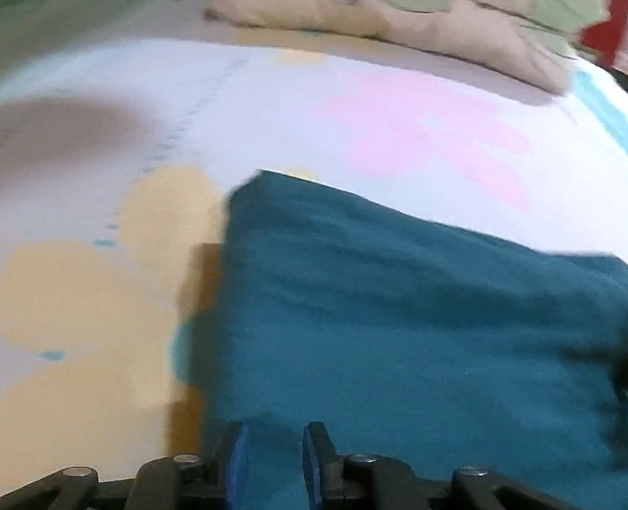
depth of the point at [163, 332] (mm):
239
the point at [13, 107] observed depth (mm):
414
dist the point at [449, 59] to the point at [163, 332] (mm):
630
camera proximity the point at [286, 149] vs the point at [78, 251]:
point at [78, 251]
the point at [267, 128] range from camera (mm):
422
